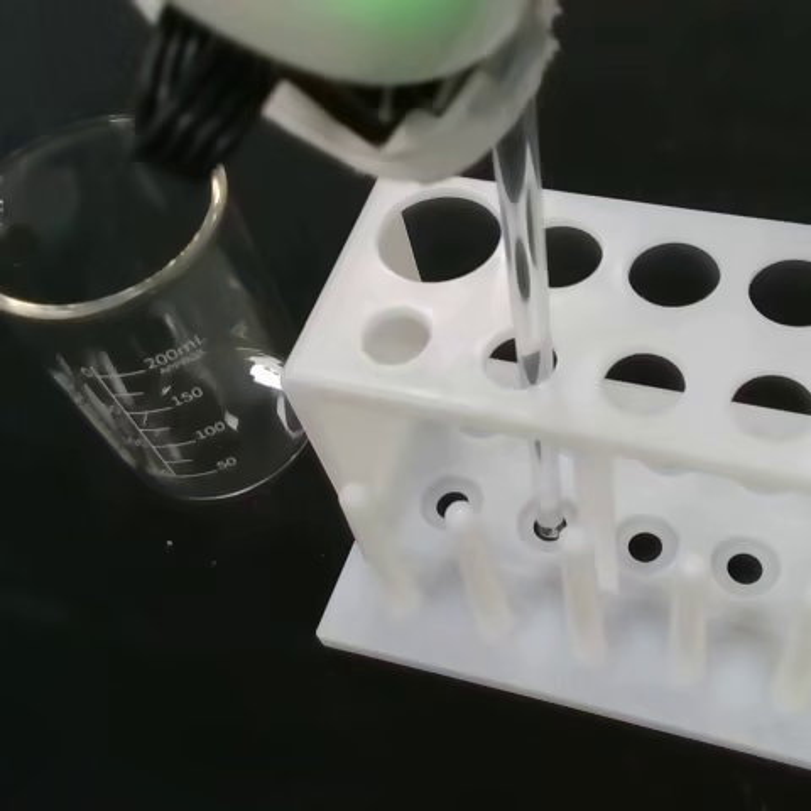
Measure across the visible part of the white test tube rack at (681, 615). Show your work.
Actual size ≈ 13.1 cm
Opposite edges: (664, 728), (732, 217)
Size in the image = √((732 − 664)² + (728 − 217)²) = 516 px
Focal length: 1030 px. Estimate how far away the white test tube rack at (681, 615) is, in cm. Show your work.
Distance = focal length × actual size ÷ size in the image = 1030 × 13.1 ÷ 516 = 26.1 cm
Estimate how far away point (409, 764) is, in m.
0.271
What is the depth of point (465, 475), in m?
0.313
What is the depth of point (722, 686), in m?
0.270
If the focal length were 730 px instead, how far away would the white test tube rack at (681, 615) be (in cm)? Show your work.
Distance = focal length × actual size ÷ size in the image = 730 × 13.1 ÷ 516 = 18.5 cm
